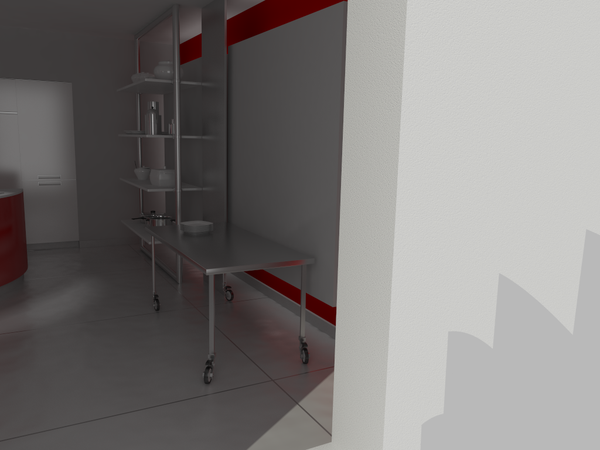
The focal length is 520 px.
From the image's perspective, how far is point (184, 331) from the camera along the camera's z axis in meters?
3.84

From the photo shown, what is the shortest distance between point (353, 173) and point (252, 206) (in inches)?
101

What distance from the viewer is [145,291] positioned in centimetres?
481

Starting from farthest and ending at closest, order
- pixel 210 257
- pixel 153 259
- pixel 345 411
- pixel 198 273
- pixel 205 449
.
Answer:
pixel 198 273 > pixel 153 259 > pixel 210 257 > pixel 205 449 > pixel 345 411

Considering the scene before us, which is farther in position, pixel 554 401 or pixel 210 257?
pixel 210 257

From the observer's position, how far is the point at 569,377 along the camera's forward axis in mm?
2128

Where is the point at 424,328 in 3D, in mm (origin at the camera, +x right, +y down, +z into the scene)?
(404, 335, 1684)

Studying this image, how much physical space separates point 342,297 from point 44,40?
5.78 meters

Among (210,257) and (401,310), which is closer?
(401,310)

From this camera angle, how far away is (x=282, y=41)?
3.61 m

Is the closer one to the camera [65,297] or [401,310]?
[401,310]

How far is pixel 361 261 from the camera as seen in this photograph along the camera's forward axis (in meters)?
1.72

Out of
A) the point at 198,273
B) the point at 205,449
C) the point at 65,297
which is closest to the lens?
the point at 205,449

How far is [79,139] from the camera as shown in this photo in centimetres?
641

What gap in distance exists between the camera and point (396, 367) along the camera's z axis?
1651 millimetres

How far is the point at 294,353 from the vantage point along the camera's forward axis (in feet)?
11.5

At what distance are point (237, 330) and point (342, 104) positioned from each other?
1871 millimetres

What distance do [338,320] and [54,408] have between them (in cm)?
178

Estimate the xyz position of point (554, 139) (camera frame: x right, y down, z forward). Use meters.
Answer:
(0.90, -0.31, 1.85)

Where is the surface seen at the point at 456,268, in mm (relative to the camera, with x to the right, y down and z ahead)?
(517, 142, 1713)

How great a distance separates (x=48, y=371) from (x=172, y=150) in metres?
3.55

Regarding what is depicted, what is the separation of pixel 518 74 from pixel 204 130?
3632mm

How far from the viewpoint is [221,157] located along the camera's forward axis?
4.58 metres
